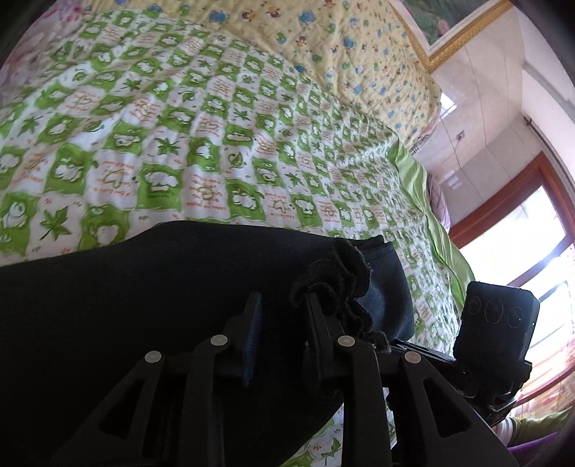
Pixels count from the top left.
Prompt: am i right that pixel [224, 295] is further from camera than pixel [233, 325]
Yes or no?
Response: yes

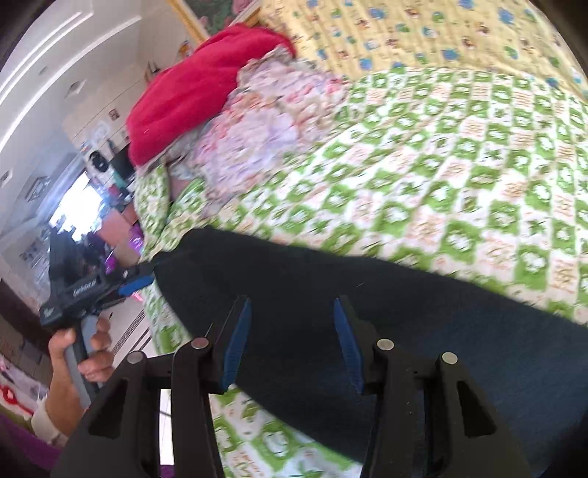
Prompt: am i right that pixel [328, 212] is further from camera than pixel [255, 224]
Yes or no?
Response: no

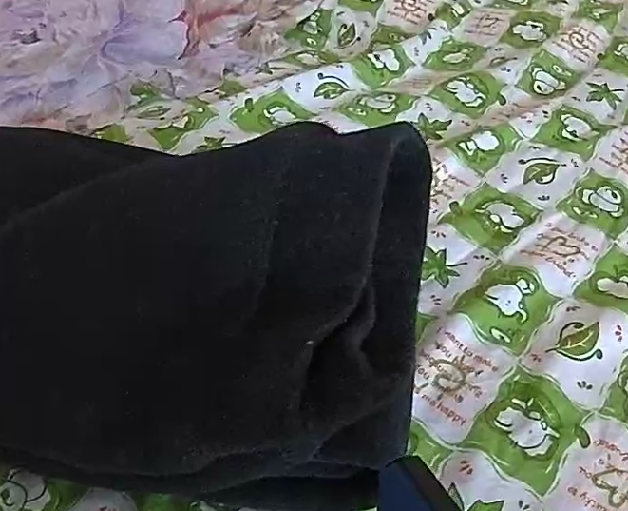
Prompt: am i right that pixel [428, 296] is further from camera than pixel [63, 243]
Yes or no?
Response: yes

